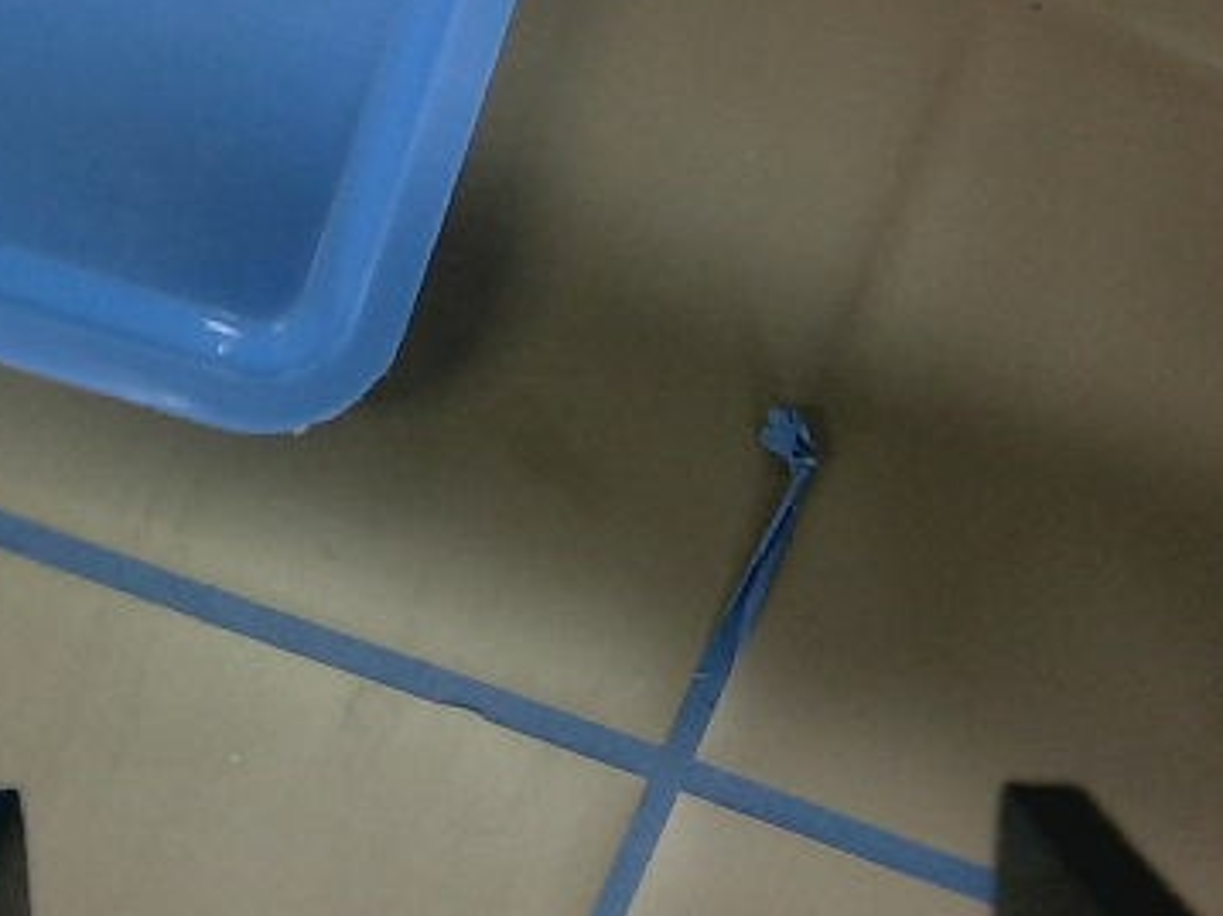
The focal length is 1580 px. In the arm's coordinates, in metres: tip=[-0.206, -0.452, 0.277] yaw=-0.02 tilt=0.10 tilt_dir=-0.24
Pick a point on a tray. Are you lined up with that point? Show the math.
Tray: pixel (46, 29)
Going straight down, the gripper lands at: (352, 339)
Gap right in the image: about -0.079 m
Gap up in the image: about 0.080 m
Image right, in the arm's axes = (cos(yaw), sin(yaw)) = (cos(-0.02), sin(-0.02)) = (1.000, -0.020)
Image up, in the arm's axes = (-sin(yaw), cos(yaw)) = (0.020, 1.000)
Move = gap right * image right + gap up * image up = -0.079 * (1.000, -0.020) + 0.080 * (0.020, 1.000) = (-0.077, 0.082) m
Target = tip + move = (-0.206, -0.452) + (-0.077, 0.082) = (-0.283, -0.370) m
Distance to move = sqrt((-0.077)^2 + 0.082^2) = 0.112 m
Lined up (within 0.02 m)? 0.112 >= 0.02, so no
